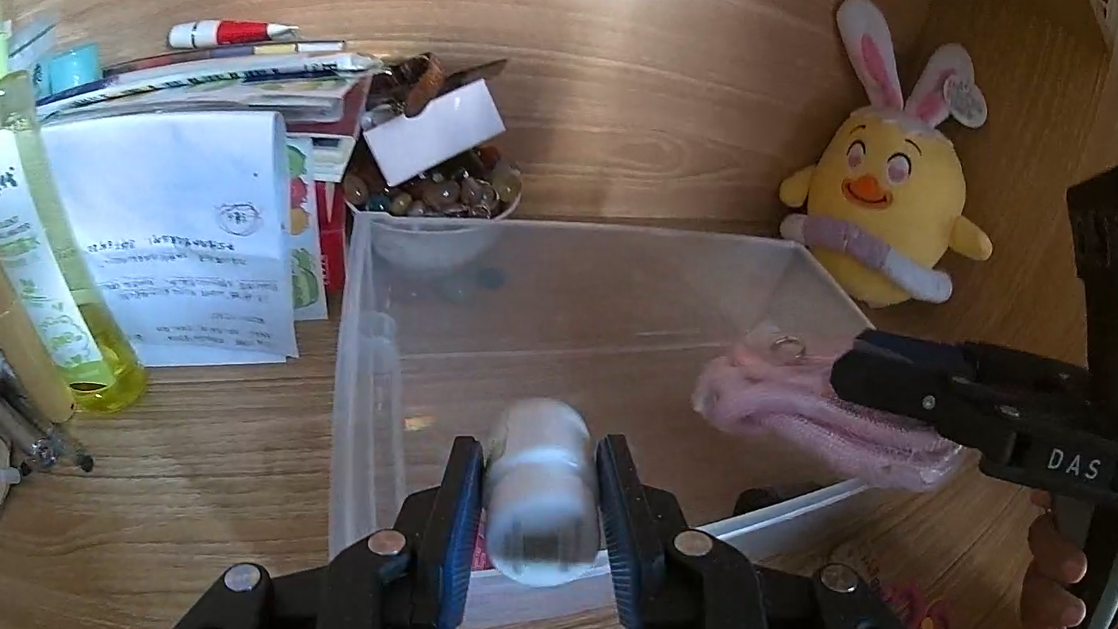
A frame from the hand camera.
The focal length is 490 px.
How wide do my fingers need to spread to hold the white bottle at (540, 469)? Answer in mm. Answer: approximately 24 mm
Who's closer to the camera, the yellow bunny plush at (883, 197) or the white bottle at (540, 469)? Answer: the white bottle
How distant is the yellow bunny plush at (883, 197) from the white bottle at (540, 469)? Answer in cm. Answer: approximately 37.0 cm
